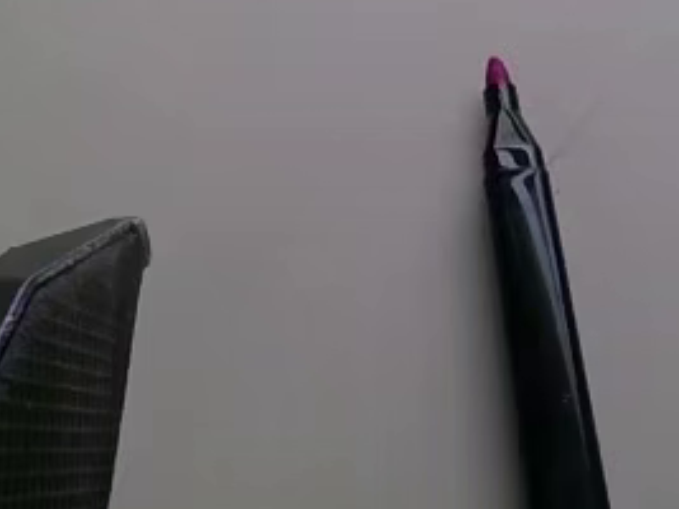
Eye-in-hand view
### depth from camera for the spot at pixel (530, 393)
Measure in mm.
I'd say 133 millimetres.

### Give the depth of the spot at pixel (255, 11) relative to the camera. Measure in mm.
Roughly 168 millimetres.

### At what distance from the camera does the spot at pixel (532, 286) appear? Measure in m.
That's 0.138 metres.

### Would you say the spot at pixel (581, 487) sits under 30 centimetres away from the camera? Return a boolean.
true

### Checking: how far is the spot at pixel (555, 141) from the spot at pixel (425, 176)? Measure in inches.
Somewhere around 0.9 inches.

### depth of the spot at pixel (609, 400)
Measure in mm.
I'd say 140 millimetres.

